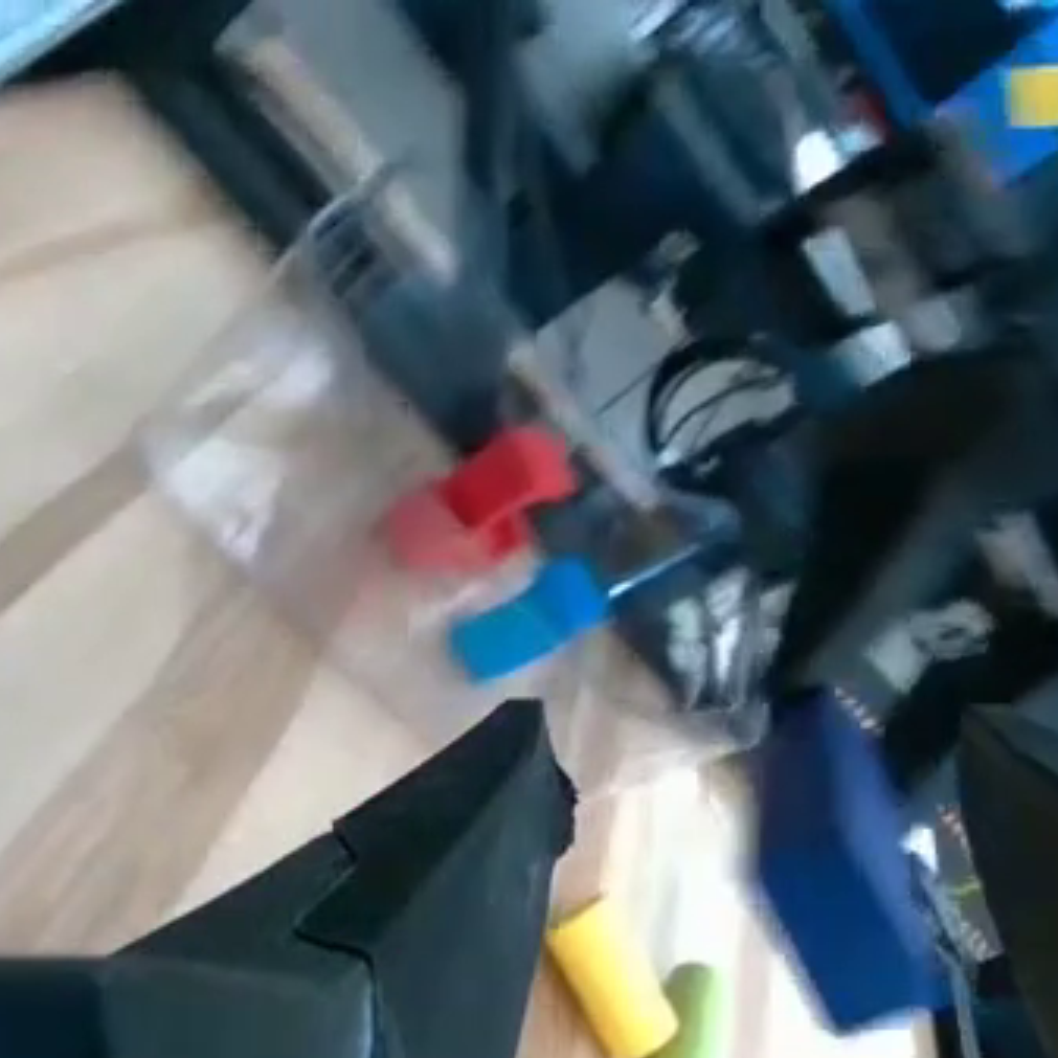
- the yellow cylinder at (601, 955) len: 6.2 centimetres.
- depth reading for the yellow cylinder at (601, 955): 40.2 centimetres.
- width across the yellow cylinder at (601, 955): 3.2 centimetres.
